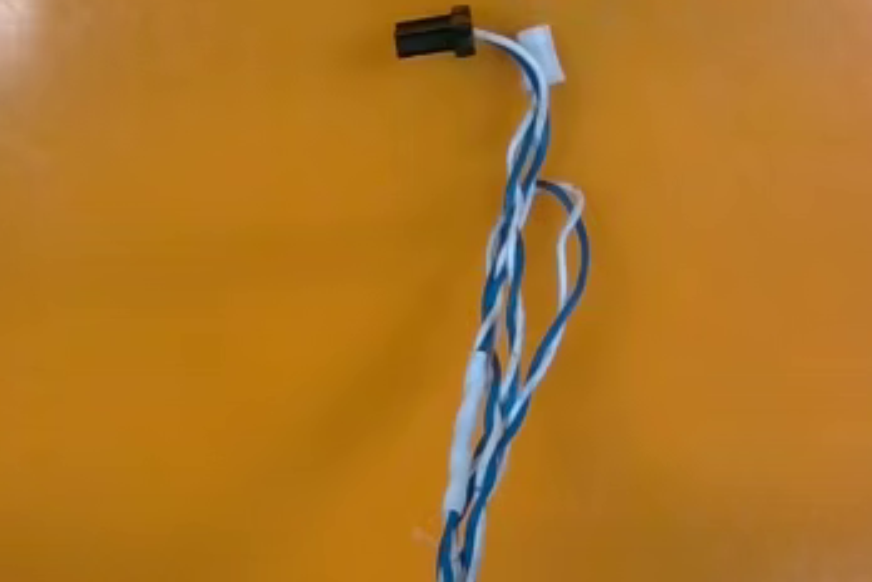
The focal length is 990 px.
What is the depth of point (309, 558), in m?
0.17
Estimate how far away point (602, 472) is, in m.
0.16
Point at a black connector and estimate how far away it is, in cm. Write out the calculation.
Location: (437, 38)
Edge pixels: (394, 34), (471, 31)
Span in pixels = sqrt((471 - 394)^2 + (34 - 31)^2) = 77 px
Actual span: about 1.1 cm
Distance from the camera = focal length * actual span / span in pixels = 990 * 1.1 / 77 = 14.1 cm
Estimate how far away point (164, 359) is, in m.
0.16
